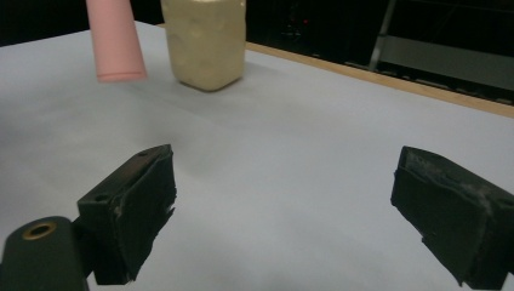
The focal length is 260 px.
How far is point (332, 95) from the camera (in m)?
0.361
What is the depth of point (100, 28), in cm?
17.3
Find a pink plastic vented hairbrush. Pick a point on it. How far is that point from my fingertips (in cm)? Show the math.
Where the fingertips would meet: pixel (277, 160), depth: about 11.2 cm
Pink plastic vented hairbrush: pixel (116, 47), depth: about 17.3 cm
Forward = object depth - fingertip depth = 17.3 - 11.2 = 6.1 cm
Right of the fingertips: about -10.1 cm
Down from the fingertips: about -7.1 cm
Straight-line distance = sqrt(forward^2 + right^2 + down^2) = sqrt(6.1^2 + (-10.1)^2 + (-7.1)^2) = 13.8 cm
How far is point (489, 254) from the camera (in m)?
0.062
